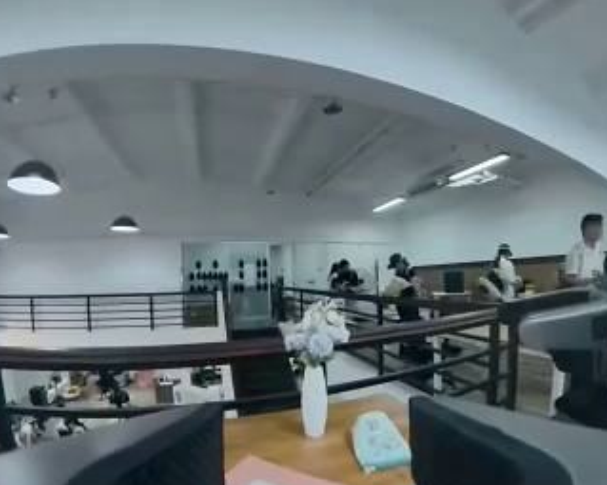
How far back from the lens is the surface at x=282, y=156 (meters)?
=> The camera sees the surface at x=282, y=156 at a depth of 5.30 m.
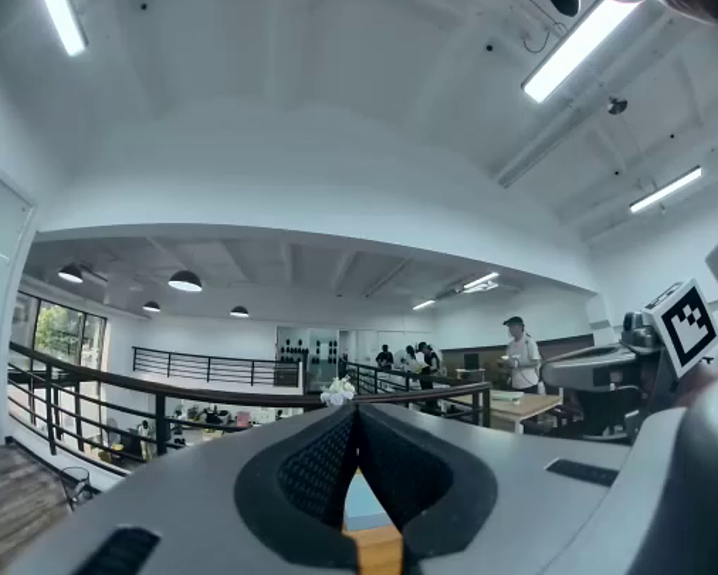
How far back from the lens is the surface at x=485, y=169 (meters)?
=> The camera sees the surface at x=485, y=169 at a depth of 2.51 m.
